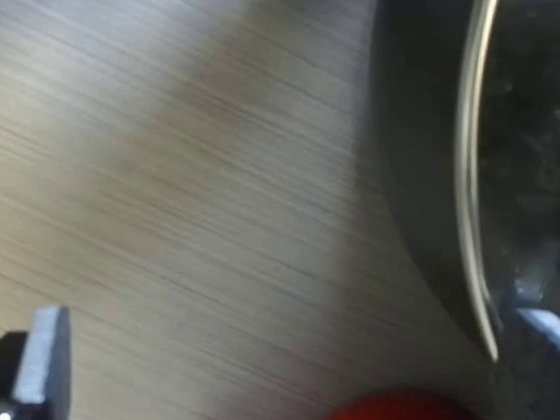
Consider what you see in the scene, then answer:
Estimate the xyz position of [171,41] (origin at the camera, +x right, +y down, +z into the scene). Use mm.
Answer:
(-35, -54, 253)

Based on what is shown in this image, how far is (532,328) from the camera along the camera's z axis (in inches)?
6.24

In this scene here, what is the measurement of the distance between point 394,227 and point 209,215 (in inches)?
2.49

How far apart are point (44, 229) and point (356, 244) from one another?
108 mm

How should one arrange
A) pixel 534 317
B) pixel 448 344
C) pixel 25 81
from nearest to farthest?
pixel 534 317, pixel 25 81, pixel 448 344

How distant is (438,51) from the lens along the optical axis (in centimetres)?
16.6

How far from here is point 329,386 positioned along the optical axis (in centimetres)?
29.2

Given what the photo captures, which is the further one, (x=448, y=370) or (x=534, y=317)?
(x=448, y=370)

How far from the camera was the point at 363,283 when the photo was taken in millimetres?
284

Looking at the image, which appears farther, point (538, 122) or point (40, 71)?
point (538, 122)

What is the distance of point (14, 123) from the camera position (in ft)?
0.82

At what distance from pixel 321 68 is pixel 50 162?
0.309ft

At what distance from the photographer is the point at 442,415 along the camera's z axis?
0.925 ft

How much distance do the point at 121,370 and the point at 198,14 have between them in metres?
0.13

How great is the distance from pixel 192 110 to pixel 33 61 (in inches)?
2.14

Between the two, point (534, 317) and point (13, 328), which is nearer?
point (534, 317)

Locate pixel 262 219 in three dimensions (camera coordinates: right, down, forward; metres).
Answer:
(-0.006, 0.003, 0.272)

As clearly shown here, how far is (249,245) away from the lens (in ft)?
0.90

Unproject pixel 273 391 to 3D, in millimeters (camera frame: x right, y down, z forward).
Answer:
(-3, 67, 289)

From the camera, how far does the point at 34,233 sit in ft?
0.85

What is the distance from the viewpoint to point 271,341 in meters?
0.28

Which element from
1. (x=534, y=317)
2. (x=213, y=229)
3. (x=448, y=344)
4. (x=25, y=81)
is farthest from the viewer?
(x=448, y=344)
